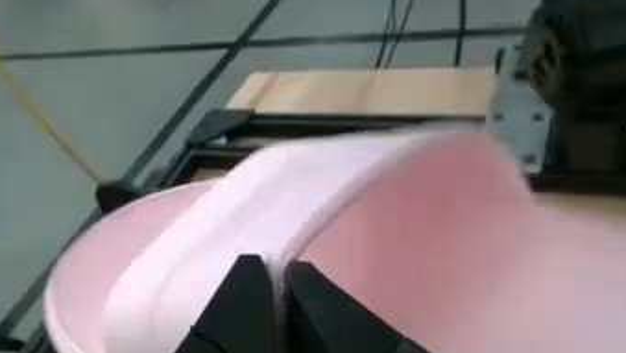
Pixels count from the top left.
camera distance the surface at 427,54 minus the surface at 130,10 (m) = -1.05
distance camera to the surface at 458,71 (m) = 0.65
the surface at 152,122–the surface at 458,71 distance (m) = 1.91
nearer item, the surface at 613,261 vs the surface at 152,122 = surface at 613,261
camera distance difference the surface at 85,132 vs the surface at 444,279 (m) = 2.29
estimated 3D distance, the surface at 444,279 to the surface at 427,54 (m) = 2.27
